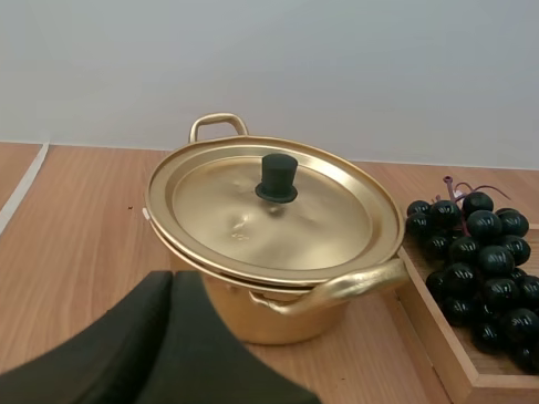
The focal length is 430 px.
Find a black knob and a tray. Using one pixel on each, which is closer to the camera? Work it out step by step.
Black knob: pixel (276, 188), depth ≈ 28.2 cm
Tray: pixel (480, 382), depth ≈ 23.9 cm
Compare the depths: 23.9 < 28.2
Answer: tray
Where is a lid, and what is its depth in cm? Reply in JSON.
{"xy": [298, 219], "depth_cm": 27.1}
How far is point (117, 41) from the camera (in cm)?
43.8
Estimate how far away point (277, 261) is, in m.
0.240
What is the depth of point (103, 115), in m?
0.479
